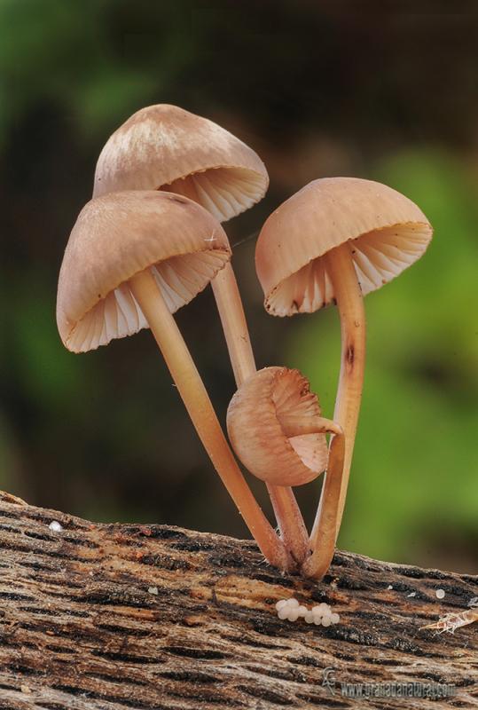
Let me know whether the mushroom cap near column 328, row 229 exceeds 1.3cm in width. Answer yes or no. yes
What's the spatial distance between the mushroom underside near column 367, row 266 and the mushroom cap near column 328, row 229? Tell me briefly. Around 3.5cm.
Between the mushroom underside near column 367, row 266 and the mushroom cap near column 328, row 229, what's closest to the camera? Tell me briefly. The mushroom cap, I think.
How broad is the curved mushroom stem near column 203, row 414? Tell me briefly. Approximately 0.4cm.
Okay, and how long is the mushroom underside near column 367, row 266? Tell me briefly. Looks like 3.0cm.
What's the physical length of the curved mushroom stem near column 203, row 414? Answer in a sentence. It measures roughly 4.9cm.
